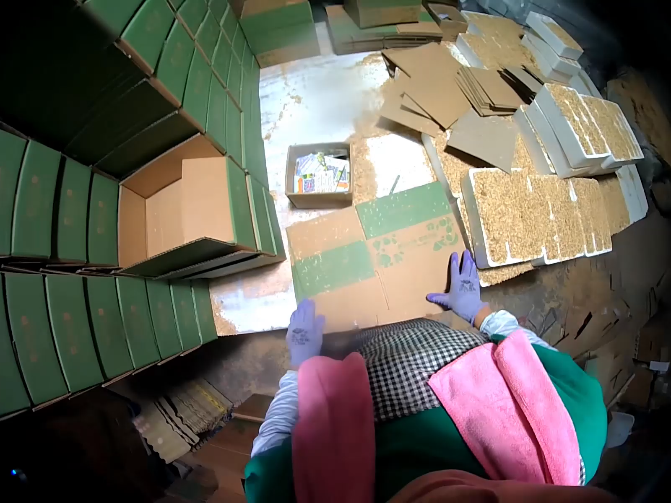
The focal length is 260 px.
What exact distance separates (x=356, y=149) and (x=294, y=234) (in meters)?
0.317

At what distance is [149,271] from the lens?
0.450 m

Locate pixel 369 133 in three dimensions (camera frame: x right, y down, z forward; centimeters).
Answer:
(10.5, -36.2, 73.0)

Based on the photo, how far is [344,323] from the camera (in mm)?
625

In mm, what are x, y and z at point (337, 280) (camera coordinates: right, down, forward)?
(4, 72, 631)

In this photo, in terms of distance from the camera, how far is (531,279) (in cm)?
136.2

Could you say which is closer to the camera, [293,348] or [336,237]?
[293,348]

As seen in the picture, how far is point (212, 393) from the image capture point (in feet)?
4.470

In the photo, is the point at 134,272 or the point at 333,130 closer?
the point at 134,272

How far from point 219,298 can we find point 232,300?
0.046m

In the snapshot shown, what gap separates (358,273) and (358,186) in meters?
0.251

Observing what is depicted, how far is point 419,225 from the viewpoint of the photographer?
2.066 ft

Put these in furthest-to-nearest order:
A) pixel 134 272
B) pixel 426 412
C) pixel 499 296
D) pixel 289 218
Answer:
pixel 499 296
pixel 289 218
pixel 134 272
pixel 426 412

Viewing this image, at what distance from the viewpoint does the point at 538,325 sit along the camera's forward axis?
51.32 inches

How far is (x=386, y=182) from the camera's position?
71.8cm

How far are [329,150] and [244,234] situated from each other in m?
0.329

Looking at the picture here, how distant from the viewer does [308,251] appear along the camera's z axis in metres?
0.644

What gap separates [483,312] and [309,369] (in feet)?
1.239

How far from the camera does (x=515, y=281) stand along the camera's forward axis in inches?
53.83

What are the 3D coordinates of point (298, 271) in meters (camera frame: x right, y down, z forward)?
(-0.094, 0.051, 0.648)

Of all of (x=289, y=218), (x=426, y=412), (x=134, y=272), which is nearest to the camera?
(x=426, y=412)

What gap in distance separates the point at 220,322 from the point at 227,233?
15.91 inches

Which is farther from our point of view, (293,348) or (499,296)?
(499,296)
